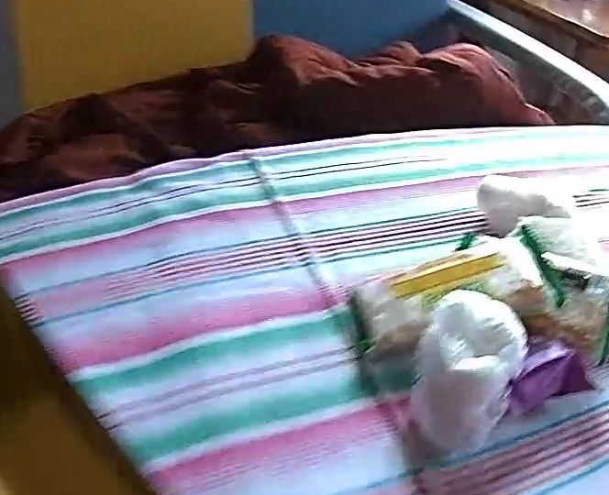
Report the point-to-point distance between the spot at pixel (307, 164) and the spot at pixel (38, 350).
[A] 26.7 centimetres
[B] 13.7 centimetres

[A] 26.7 centimetres

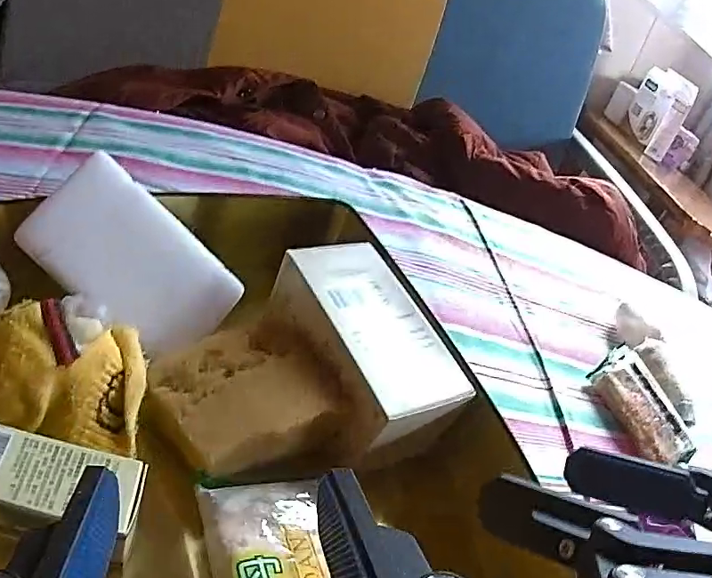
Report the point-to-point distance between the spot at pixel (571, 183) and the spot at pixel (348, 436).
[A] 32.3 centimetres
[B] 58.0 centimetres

[B] 58.0 centimetres

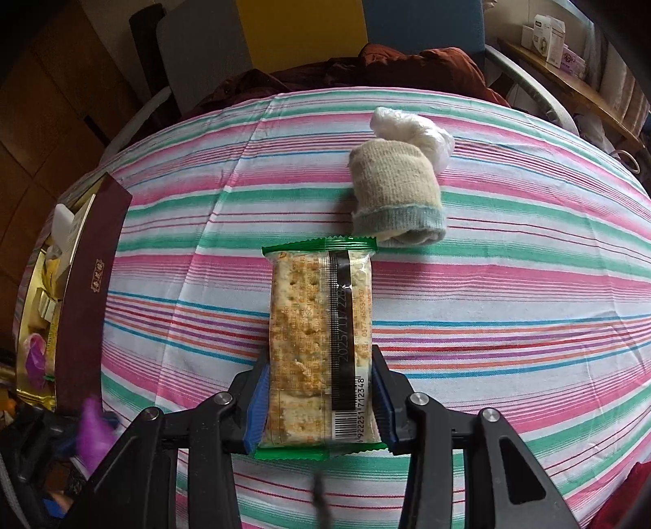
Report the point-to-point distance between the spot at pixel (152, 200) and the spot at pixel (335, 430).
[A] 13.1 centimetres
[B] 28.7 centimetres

[B] 28.7 centimetres

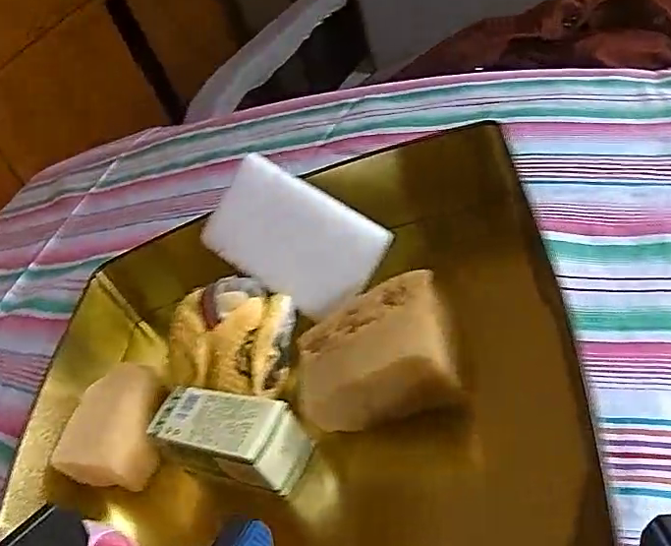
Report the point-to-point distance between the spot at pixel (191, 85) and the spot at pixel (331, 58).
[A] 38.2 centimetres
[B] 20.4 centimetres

[A] 38.2 centimetres

